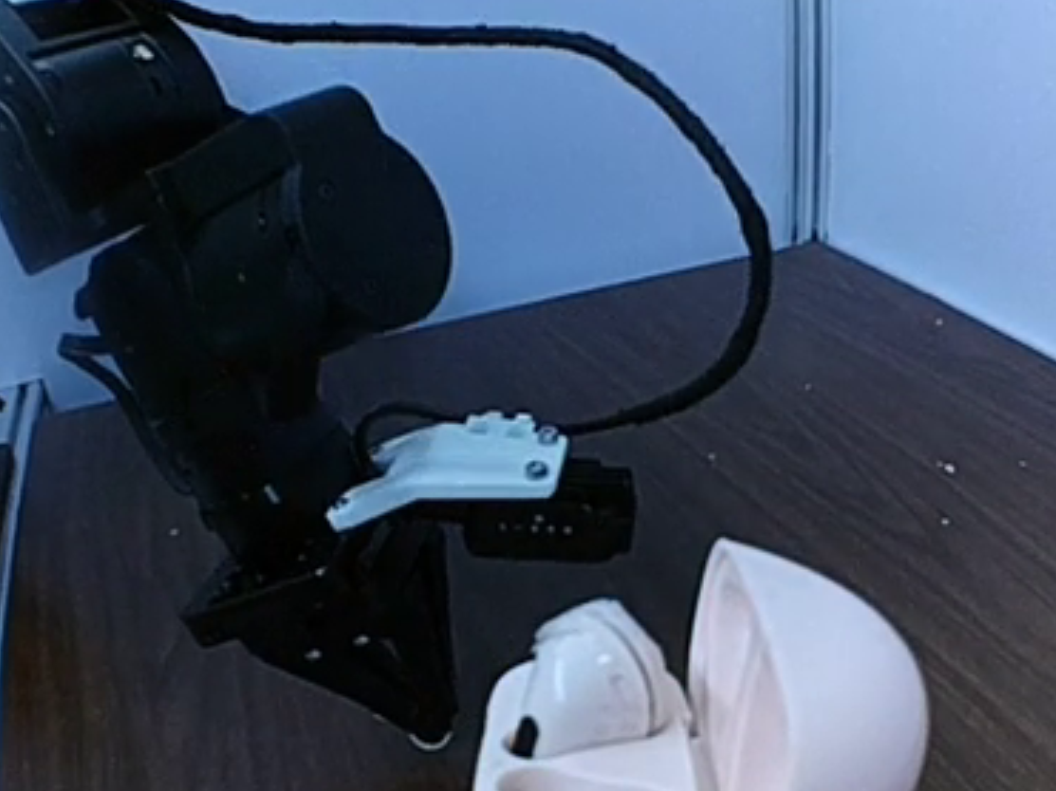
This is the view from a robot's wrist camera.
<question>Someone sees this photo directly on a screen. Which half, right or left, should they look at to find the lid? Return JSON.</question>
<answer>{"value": "right"}</answer>
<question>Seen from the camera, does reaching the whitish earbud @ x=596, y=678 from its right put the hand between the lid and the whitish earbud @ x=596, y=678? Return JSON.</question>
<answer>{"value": "yes"}</answer>
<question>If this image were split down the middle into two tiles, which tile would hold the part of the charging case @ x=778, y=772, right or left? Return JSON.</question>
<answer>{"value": "right"}</answer>
